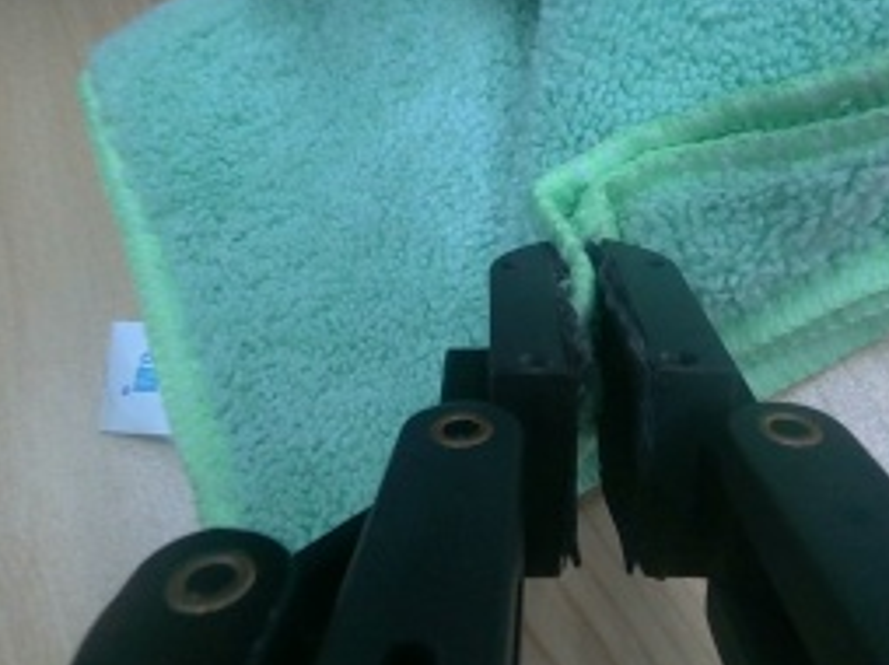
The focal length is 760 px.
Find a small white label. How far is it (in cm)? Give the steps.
Location: (131, 414)
Endpoints: (136, 323), (136, 432)
Size in the image = 432 - 323 = 109 px
Actual size ≈ 2.1 cm
Depth = focal length × actual size / size in the image = 760 × 2.1 / 109 = 14.6 cm
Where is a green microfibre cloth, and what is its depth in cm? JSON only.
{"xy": [411, 103], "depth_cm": 13.5}
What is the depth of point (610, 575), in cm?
11.6
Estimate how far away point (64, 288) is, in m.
0.15
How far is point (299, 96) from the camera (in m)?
0.14
